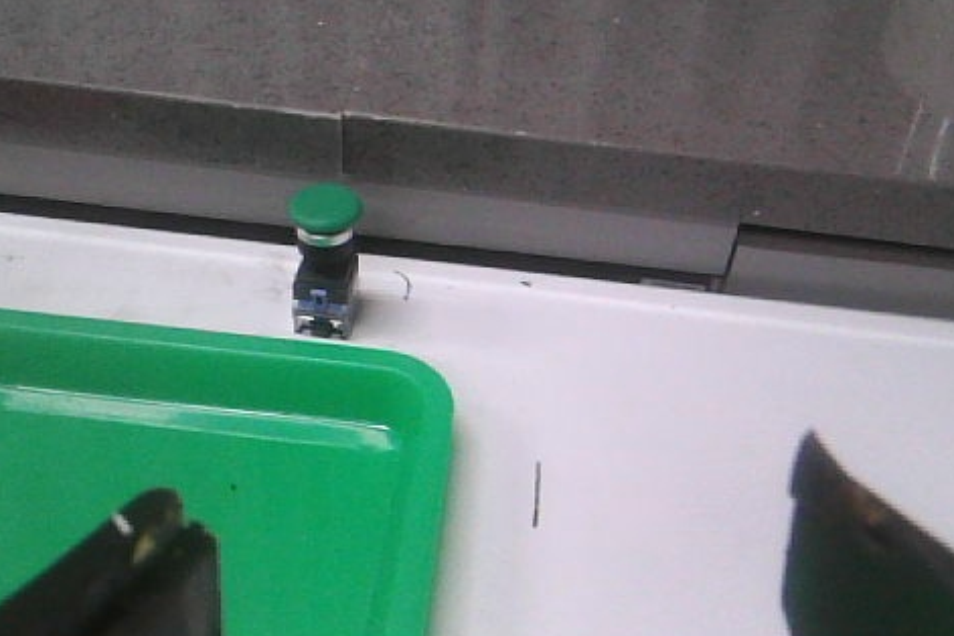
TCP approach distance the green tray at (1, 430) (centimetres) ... 30.9
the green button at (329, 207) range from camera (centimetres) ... 50.1
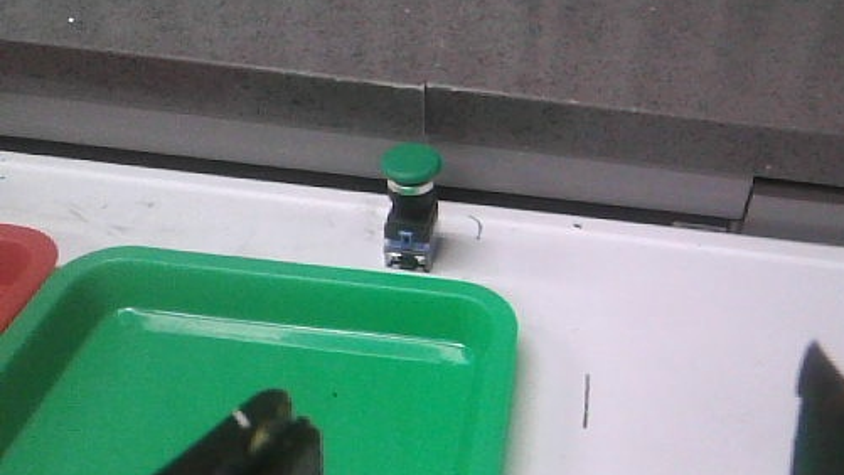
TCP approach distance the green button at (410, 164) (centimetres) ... 38.3
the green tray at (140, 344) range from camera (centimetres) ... 46.5
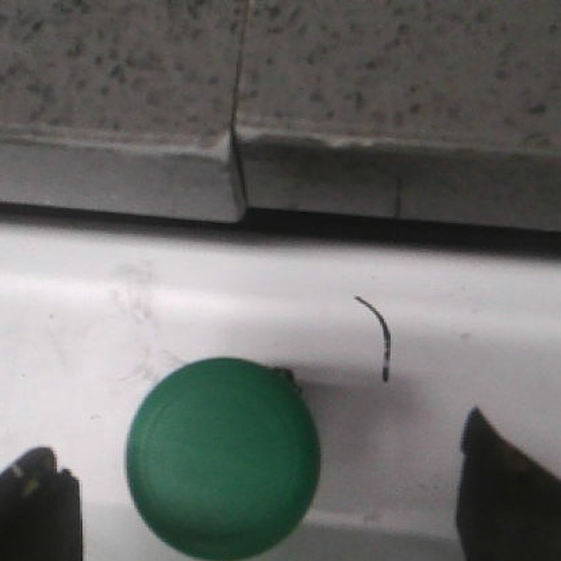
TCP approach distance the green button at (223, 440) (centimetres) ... 1.6
